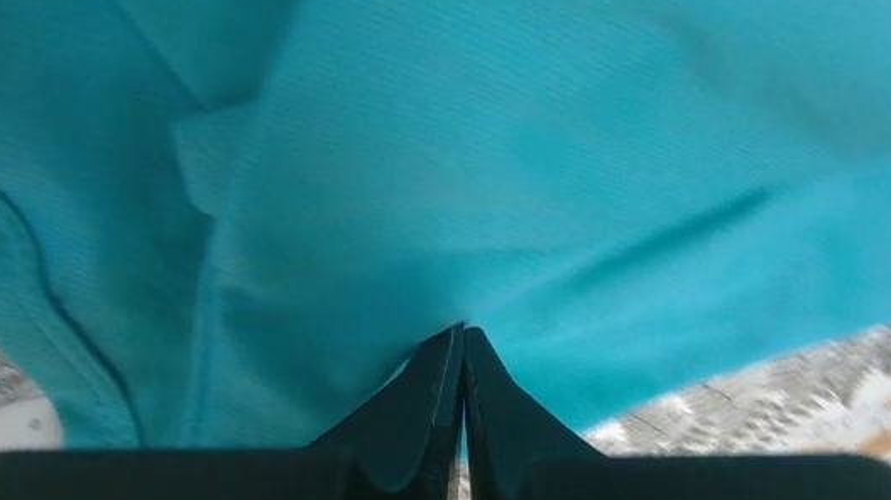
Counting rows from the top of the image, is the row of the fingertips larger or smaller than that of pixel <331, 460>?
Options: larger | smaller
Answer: smaller
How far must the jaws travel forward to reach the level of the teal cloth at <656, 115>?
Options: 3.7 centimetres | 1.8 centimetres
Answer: 1.8 centimetres
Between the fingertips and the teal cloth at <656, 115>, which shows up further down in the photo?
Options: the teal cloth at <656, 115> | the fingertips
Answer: the fingertips
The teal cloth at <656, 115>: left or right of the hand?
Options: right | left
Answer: right
